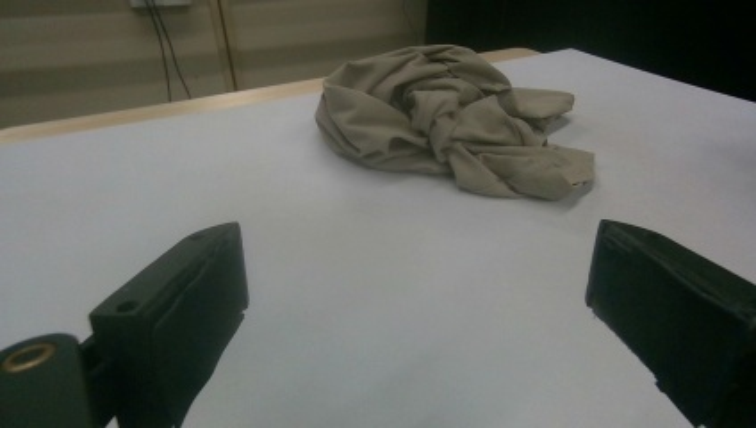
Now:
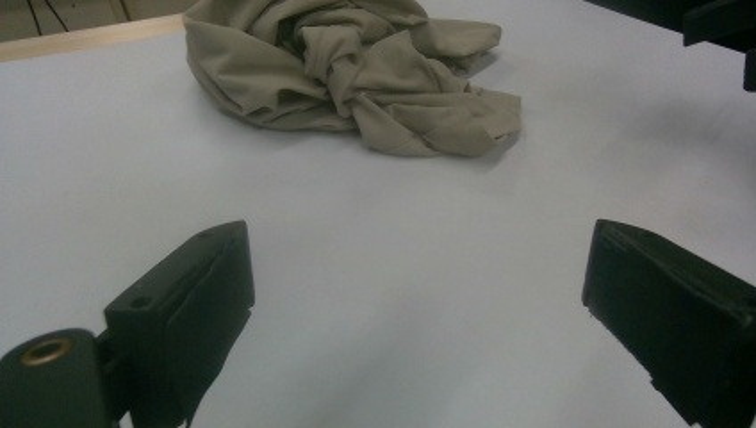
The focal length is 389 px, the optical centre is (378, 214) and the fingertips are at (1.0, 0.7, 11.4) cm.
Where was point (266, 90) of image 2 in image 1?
[381, 137]
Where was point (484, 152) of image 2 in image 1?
[562, 196]
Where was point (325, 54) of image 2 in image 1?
[431, 111]
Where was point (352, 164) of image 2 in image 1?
[444, 201]
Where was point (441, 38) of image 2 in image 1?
[521, 103]
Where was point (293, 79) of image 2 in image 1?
[402, 130]
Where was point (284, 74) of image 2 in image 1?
[395, 126]
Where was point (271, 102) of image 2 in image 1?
[384, 147]
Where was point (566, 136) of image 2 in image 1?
[638, 187]
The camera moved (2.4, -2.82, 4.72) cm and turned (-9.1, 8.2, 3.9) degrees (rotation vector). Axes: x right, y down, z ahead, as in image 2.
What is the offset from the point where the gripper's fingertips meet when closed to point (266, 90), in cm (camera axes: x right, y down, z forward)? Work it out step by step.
Same point in image 1: (381, 137)
Lens distortion: small
Corrected for the turn = (381, 137) rotated by (9.1, -8.2, -3.9) degrees = (316, 71)
Shift in x = 316 - 266 = 50 px
Pixels from centre = 316 - 378 = -62 px
Depth = (focal length × move right - pixels from centre × move ahead) / shift = (389 × 2.4 - (-62) × 4.72) / 50 = (933.6 - (-292.64)) / 50 = 1226.24 / 50 = 24.5 cm
Right of the camera = (x - centre x) × depth / focal length = (266 - 378) × 24.5 / 389 = -7.1 cm
Down from the camera = (y - centre y) × depth / focal length = (90 - 214) × 24.5 / 389 = -7.8 cm
From the fingertips = (right, down, depth) - fingertips = (-7.1, -7.8, 24.5) - (1.0, 0.7, 11.4) = (-8.1, -8.5, 13.1) cm
Between the fingers? no
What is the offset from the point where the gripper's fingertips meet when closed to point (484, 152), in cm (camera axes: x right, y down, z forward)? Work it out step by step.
Same point in image 1: (562, 196)
Lens distortion: small
Corrected for the turn = (562, 196) rotated by (9.1, -8.2, -3.9) degrees = (497, 125)
Shift in y = 125 - 152 = -27 px
Pixels from centre = 125 - 214 = -89 px
Depth = (focal length × move down - pixels from centre × move ahead) / shift = (389 × (-2.82) - (-89) × 4.72) / (-27) = (-1096.98 - (-420.08)) / (-27) = -676.9 / (-27) = 25.1 cm
Right of the camera = (x - centre x) × depth / focal length = (484 - 378) × 25.1 / 389 = 6.8 cm
Down from the camera = (y - centre y) × depth / focal length = (152 - 214) × 25.1 / 389 = -4.0 cm
From the fingertips = (right, down, depth) - fingertips = (6.8, -4.0, 25.1) - (1.0, 0.7, 11.4) = (5.8, -4.7, 13.7) cm
Between the fingers? no
